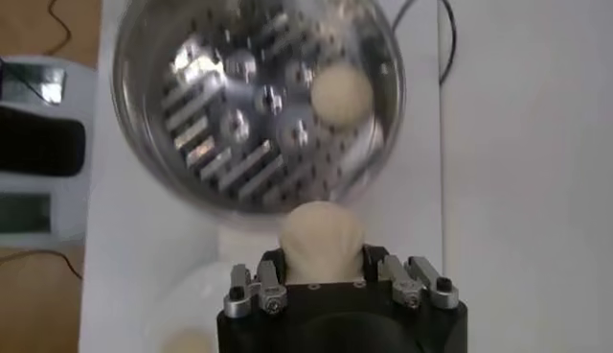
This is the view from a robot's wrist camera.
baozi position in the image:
(343, 92)
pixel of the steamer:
(253, 97)
